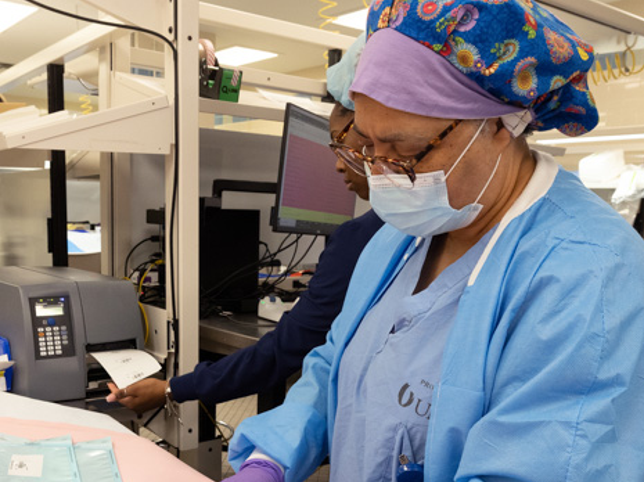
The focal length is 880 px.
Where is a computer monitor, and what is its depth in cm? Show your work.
Location: (309, 179)
Endpoints: (297, 105), (316, 233)
Apparent size = sqrt((316 - 297)**2 + (233 - 105)**2) = 129 px
True size ~ 32.9 cm
Distance from the camera = focal length * true size / apparent size = 880 * 32.9 / 129 = 224.4 cm
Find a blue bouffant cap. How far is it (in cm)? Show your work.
Location: (477, 49)
Endpoints: (369, 15), (585, 82)
Apparent size = sqrt((585 - 369)**2 + (82 - 15)**2) = 226 px
True size ~ 25.7 cm
Distance from the camera = focal length * true size / apparent size = 880 * 25.7 / 226 = 100.1 cm
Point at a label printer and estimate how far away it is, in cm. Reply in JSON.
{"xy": [56, 324], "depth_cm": 178.0}
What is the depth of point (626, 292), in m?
0.941
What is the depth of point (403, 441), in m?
1.114
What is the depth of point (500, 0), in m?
0.977
